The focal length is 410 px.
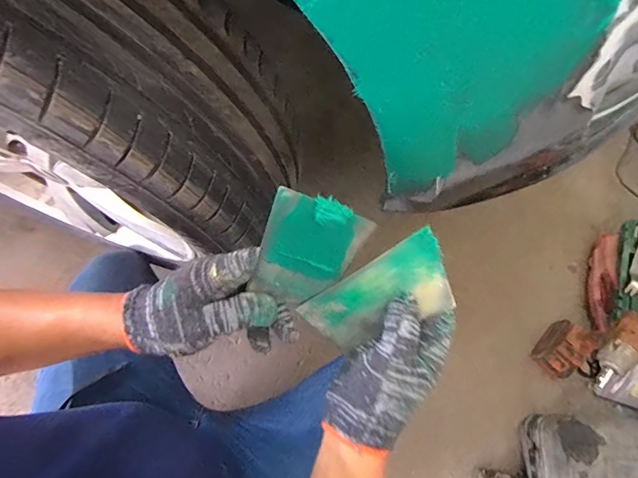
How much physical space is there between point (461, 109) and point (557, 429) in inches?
30.31

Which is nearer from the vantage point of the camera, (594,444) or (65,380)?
(65,380)

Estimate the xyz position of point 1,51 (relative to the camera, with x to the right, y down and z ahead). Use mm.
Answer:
(-222, -131, 282)

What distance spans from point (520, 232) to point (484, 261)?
13.4 centimetres

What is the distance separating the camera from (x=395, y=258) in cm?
31.8

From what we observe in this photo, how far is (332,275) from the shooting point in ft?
1.057

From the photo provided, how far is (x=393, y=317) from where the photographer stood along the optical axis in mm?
320

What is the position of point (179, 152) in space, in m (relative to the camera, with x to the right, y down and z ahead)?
(-0.125, -0.078, 0.363)

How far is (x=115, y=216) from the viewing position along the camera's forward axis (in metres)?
0.581

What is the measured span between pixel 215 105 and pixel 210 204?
95 mm

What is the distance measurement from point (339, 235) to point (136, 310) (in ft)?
0.559

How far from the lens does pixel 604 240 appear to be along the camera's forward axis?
3.296ft

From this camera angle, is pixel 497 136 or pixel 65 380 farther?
pixel 65 380

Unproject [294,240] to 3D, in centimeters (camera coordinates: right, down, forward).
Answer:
(-1.7, 0.1, 28.3)

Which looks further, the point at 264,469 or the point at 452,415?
the point at 452,415

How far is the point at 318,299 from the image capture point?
13.57 inches

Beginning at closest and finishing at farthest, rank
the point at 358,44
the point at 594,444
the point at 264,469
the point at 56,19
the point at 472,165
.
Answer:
the point at 358,44 < the point at 56,19 < the point at 472,165 < the point at 264,469 < the point at 594,444

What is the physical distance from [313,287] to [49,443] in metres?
0.220

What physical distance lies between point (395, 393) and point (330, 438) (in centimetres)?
7.4

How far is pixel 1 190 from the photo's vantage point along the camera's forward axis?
2.180 feet

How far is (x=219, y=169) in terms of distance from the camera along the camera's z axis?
1.305 feet

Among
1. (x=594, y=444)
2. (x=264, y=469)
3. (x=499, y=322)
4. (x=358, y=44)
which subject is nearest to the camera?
(x=358, y=44)

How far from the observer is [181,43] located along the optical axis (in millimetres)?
355
